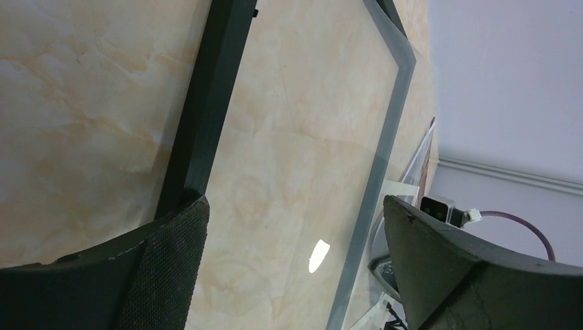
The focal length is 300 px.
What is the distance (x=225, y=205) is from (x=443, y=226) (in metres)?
0.128

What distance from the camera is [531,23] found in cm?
43.4

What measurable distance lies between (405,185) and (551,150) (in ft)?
1.355

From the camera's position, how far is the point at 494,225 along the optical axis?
0.924 metres

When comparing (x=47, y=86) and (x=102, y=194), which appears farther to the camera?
(x=102, y=194)

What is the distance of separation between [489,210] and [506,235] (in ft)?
0.285

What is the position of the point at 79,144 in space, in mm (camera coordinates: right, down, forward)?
(-83, -8, 112)

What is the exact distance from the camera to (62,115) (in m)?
0.106

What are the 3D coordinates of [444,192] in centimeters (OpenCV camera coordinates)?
(51.0, 9.6, 101.8)

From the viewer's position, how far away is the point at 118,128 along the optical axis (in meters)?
0.123

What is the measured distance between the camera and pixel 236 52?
156 mm

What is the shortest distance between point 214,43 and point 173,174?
0.221 ft

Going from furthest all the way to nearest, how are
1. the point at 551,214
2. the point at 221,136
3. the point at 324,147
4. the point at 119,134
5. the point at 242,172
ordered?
the point at 551,214, the point at 324,147, the point at 242,172, the point at 221,136, the point at 119,134

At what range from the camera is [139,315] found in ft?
0.271

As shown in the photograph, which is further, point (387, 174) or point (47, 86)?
point (387, 174)

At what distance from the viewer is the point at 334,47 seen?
254 mm

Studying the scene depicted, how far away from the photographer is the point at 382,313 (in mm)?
787
